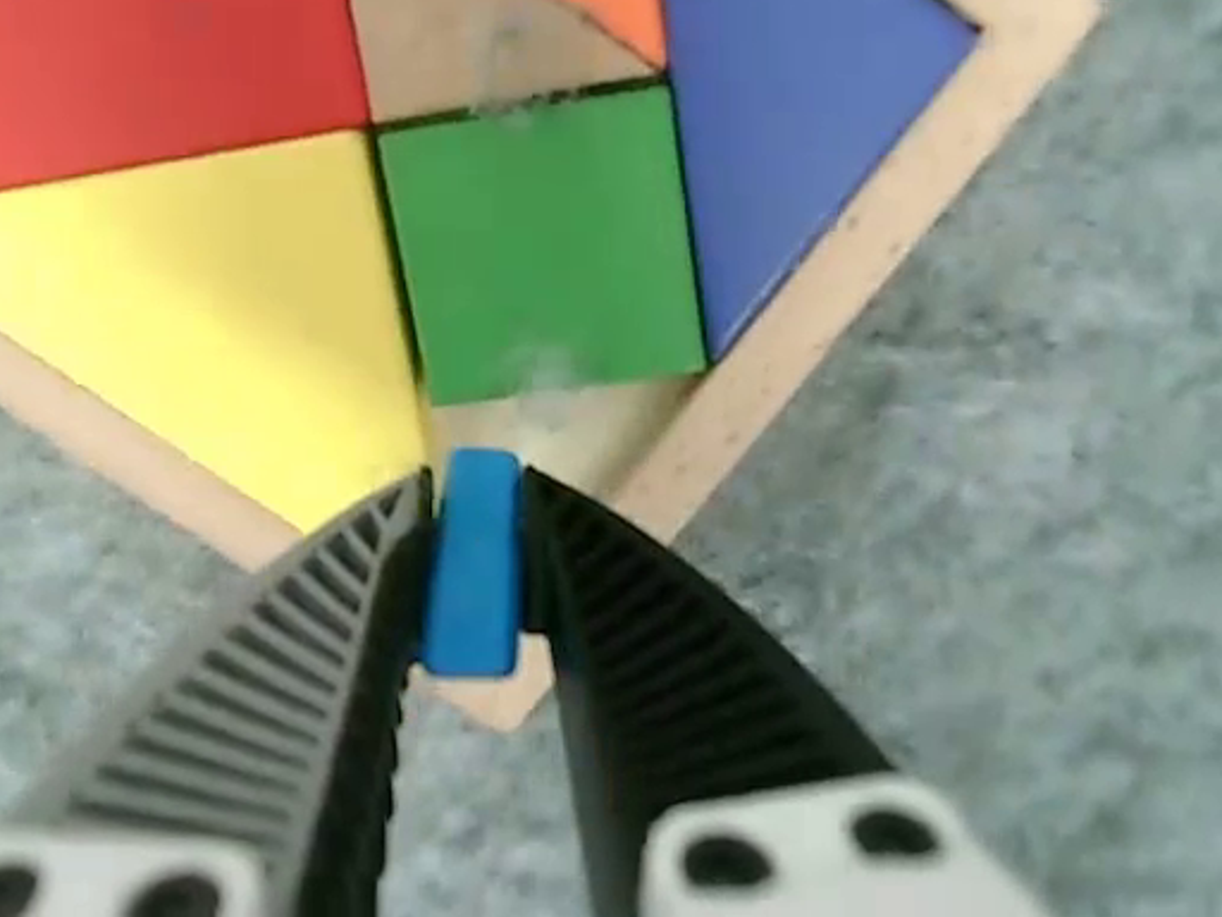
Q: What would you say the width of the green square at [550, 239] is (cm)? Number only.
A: 3.6
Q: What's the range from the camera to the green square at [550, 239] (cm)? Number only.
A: 13.3
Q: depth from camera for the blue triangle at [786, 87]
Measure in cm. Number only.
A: 12.7
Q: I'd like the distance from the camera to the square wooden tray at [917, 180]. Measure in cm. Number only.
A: 13.0
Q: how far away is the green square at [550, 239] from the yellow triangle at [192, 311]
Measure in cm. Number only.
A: 4.7
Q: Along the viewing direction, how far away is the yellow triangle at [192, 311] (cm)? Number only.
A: 13.9
